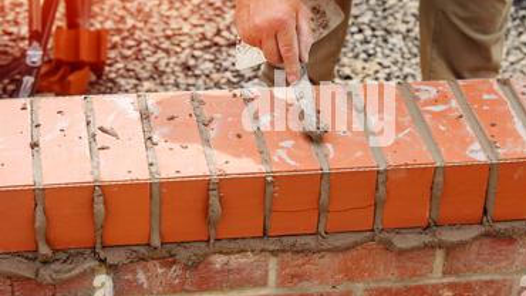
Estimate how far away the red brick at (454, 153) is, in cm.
207.8
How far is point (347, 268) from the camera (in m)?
2.104
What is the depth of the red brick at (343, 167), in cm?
202.7
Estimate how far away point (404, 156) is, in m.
2.055
